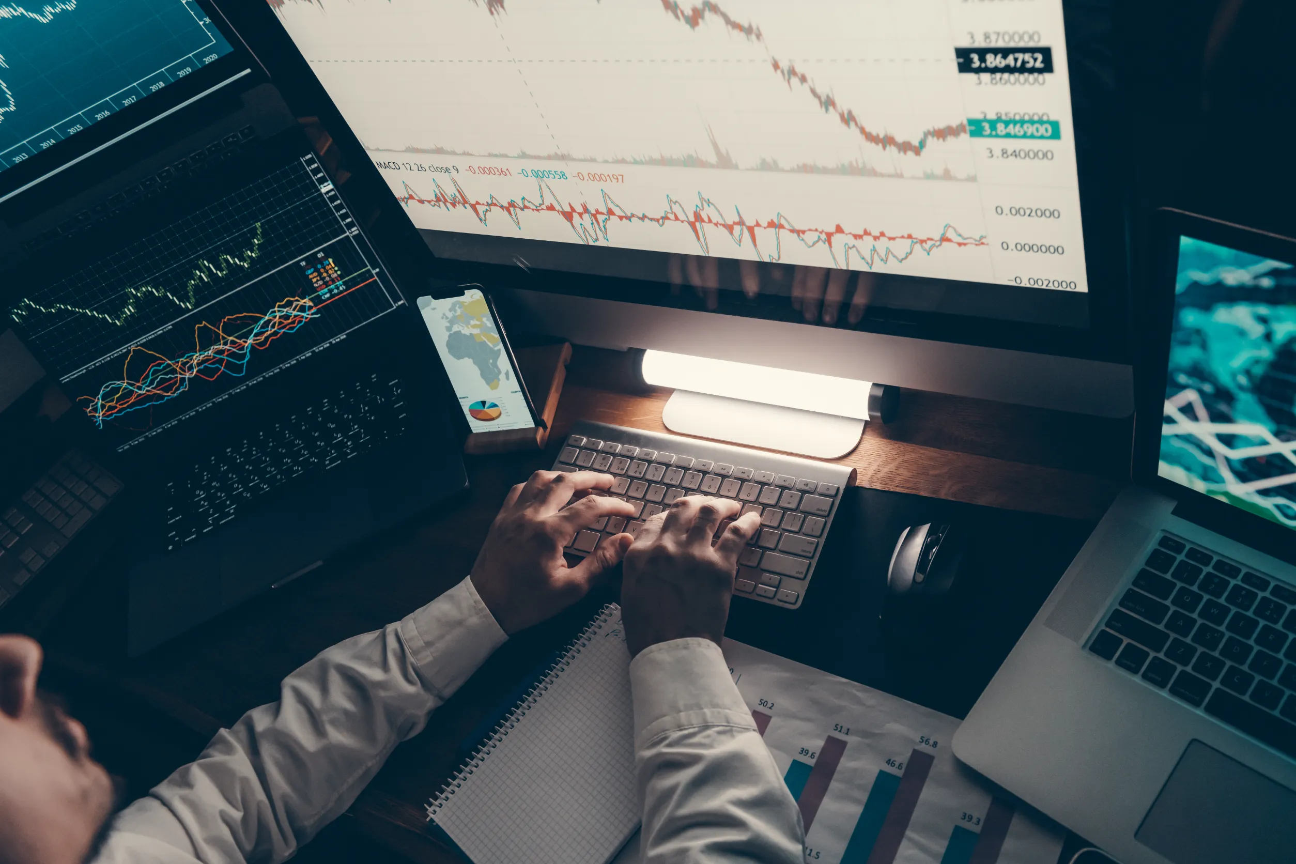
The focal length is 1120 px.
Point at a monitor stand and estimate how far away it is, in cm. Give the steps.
Location: (762, 423)
Opposite edges: (661, 411), (858, 440)
Size in the image = sqrt((858 - 661)**2 + (440 - 411)**2) = 199 px
True size ~ 20.0 cm
Distance = focal length * true size / size in the image = 1120 * 20.0 / 199 = 112.6 cm
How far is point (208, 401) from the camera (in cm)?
122.3
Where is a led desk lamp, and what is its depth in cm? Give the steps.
Location: (766, 403)
Opposite edges: (644, 380), (885, 421)
Size in the image = sqrt((885 - 644)**2 + (421 - 380)**2) = 244 px
True size ~ 24.6 cm
Distance = focal length * true size / size in the image = 1120 * 24.6 / 244 = 112.9 cm
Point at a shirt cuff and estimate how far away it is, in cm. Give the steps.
Location: (684, 689)
Opposite edges: (630, 684), (741, 696)
Size in the image = sqrt((741 - 630)**2 + (696 - 684)**2) = 112 px
True size ~ 9.2 cm
Distance = focal length * true size / size in the image = 1120 * 9.2 / 112 = 92.0 cm
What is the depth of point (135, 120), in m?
1.129
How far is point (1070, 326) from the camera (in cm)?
87.9
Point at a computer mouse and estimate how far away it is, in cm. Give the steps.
Location: (924, 561)
Opposite edges: (896, 595), (953, 526)
Size in the image = sqrt((953 - 896)**2 + (595 - 526)**2) = 89 px
True size ~ 7.4 cm
Distance = focal length * true size / size in the image = 1120 * 7.4 / 89 = 93.1 cm
